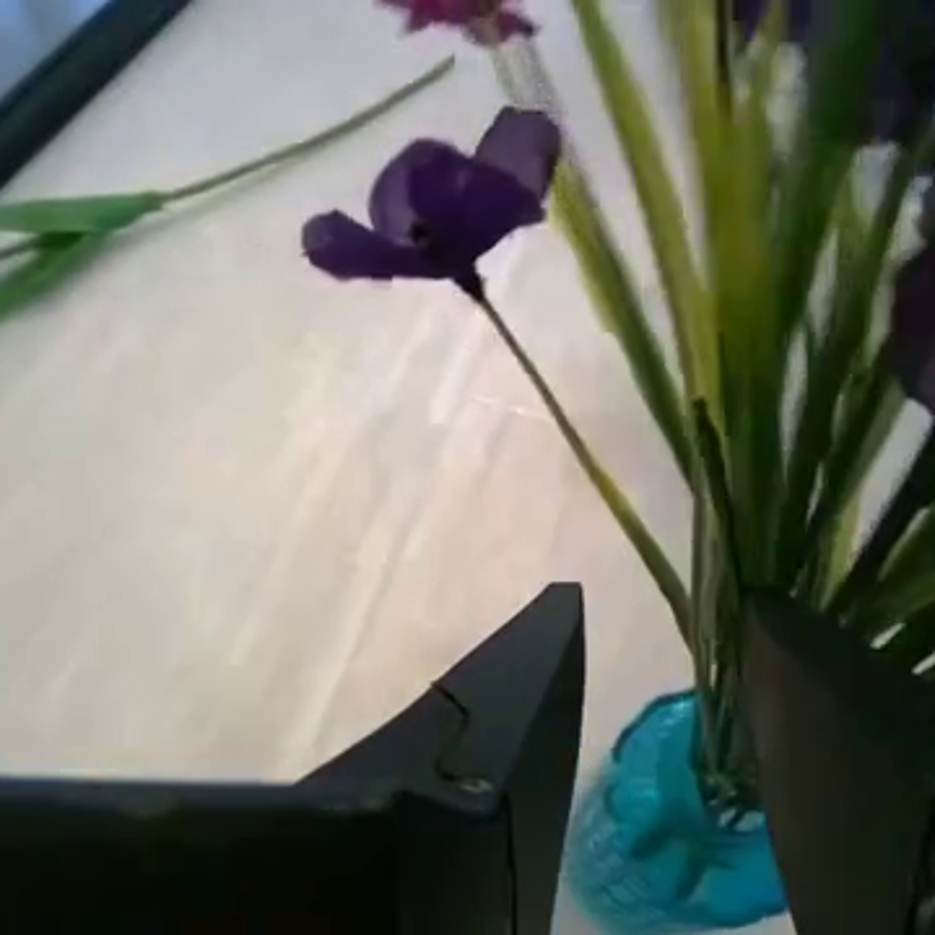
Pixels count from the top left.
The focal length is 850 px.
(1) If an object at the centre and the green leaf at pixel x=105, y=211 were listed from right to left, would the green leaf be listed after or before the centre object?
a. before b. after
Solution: b.
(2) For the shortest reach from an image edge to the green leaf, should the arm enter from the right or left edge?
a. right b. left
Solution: b.
